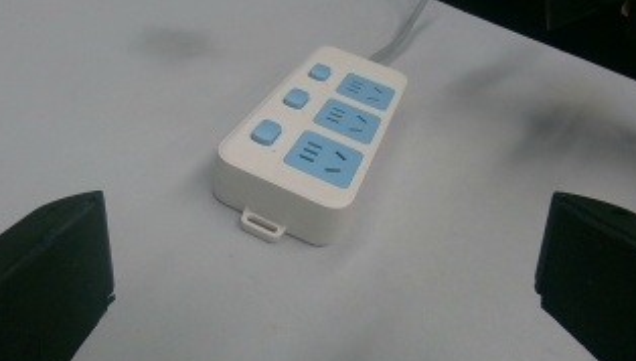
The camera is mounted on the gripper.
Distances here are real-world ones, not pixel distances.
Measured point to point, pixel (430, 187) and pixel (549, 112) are 19.1cm apart.
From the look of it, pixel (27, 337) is 6.0cm from the camera.
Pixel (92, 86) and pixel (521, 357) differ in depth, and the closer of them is pixel (521, 357).
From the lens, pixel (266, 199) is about 20.8cm away.
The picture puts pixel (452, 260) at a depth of 23.4cm.
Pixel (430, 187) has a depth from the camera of 27.7cm.
